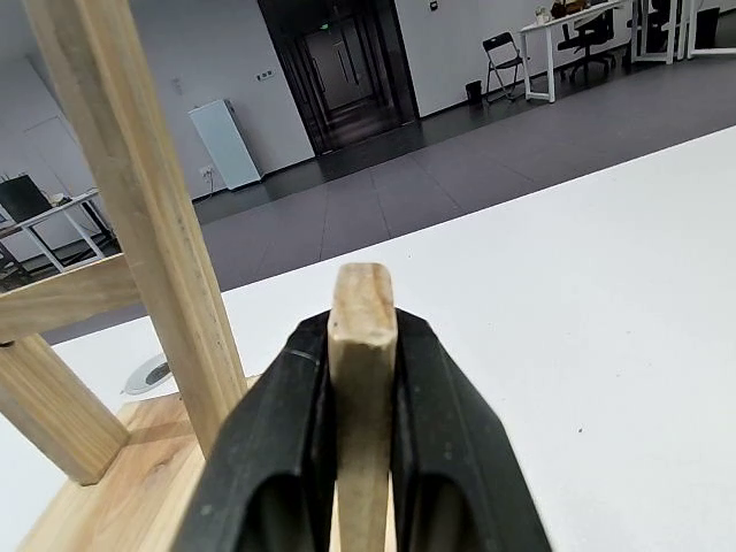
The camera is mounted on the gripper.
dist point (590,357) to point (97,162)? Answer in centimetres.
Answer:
~25.8 centimetres
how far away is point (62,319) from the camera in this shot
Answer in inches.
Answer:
7.4 inches.
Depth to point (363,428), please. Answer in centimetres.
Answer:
Roughly 7.2 centimetres from the viewpoint.
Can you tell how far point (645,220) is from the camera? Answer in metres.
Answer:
Estimated at 0.298 metres.
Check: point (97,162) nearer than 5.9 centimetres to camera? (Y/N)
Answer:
N
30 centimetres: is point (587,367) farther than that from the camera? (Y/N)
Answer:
N
